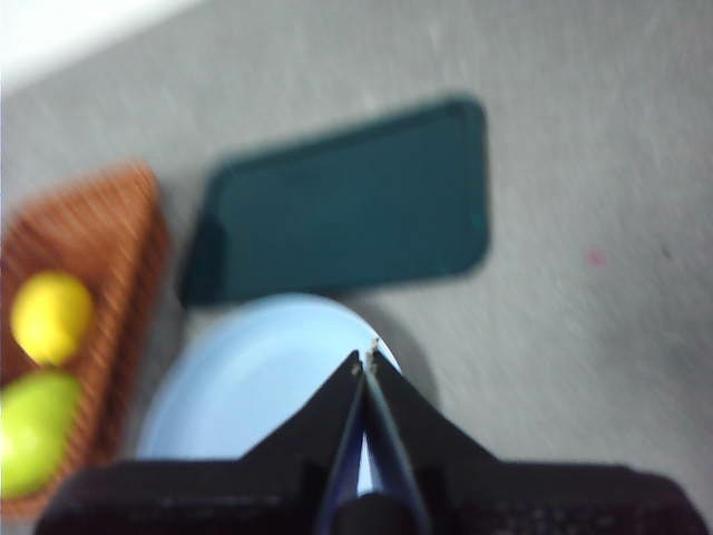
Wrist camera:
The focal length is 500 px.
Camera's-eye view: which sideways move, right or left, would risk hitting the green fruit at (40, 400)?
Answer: Left
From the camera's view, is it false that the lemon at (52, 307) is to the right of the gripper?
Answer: Yes
